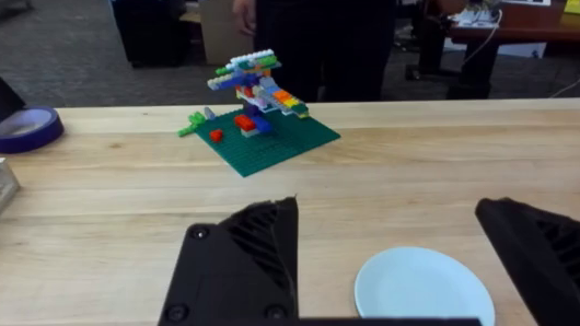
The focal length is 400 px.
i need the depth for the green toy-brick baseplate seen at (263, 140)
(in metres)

0.566 metres

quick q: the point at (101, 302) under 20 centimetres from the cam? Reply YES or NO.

NO

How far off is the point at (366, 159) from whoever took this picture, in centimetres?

52.3 centimetres

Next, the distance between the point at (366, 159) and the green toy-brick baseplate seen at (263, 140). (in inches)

5.8 inches

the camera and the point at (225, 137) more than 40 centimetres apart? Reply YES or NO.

YES

